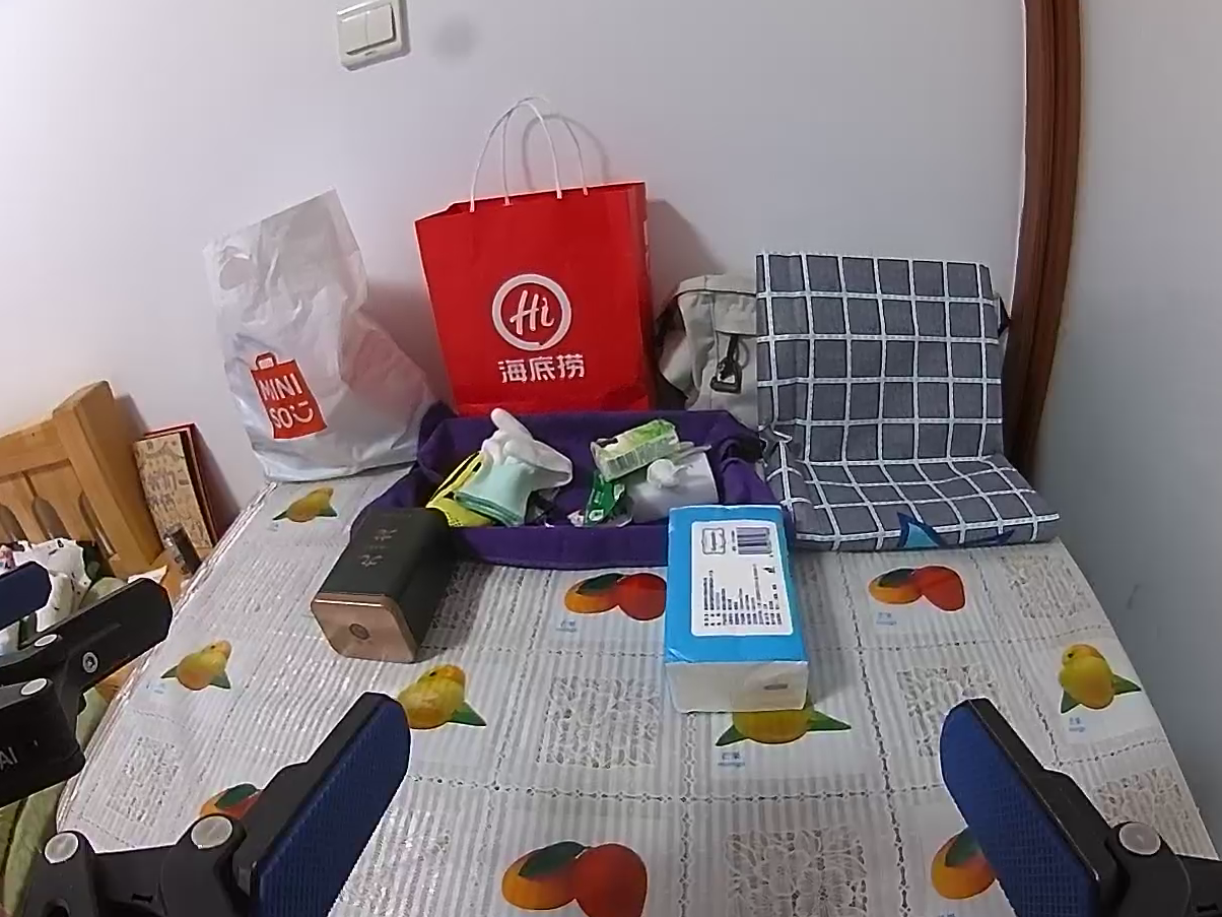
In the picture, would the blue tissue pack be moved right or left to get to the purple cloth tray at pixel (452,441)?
Left.

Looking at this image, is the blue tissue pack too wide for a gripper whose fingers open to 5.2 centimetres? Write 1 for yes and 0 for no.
1

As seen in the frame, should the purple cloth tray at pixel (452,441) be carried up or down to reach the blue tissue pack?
Down.

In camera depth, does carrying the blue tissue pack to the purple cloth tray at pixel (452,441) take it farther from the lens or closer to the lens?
Farther.

